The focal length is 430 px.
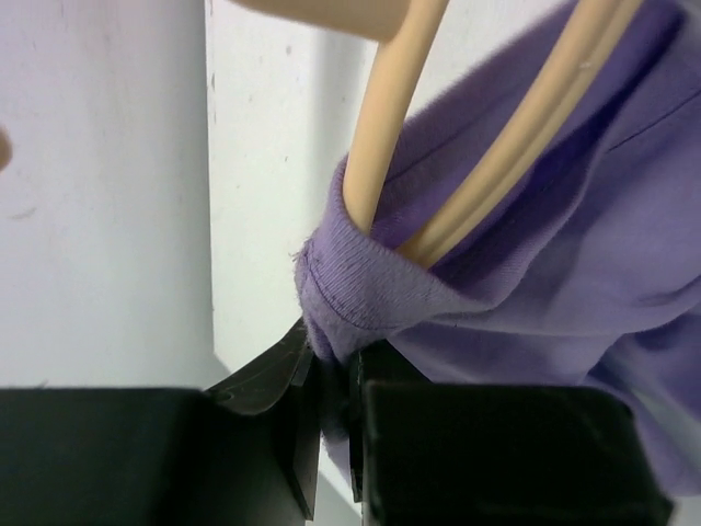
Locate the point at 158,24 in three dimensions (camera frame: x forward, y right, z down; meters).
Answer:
(0.489, -0.226, -0.282)

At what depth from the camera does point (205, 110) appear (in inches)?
22.11

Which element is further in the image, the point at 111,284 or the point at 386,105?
the point at 111,284

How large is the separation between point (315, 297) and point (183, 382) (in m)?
0.710

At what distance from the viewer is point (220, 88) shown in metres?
0.480

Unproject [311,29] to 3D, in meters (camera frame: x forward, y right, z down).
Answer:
(0.353, -0.035, -0.199)

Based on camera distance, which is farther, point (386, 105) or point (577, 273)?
point (577, 273)

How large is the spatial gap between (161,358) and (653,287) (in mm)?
671

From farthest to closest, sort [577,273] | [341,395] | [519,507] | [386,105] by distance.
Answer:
[577,273], [341,395], [386,105], [519,507]

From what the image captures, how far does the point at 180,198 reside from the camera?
0.592 metres

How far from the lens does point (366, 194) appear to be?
92mm

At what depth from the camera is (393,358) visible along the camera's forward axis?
9.4 cm

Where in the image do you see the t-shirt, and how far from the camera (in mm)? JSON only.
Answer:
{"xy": [548, 274], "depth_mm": 189}

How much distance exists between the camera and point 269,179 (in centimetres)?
45.3

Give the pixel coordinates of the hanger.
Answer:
(378,143)

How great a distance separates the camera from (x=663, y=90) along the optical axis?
0.151 metres

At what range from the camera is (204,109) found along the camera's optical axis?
0.560 meters

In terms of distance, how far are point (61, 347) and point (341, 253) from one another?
62.1cm

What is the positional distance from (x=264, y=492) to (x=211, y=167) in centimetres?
53.5
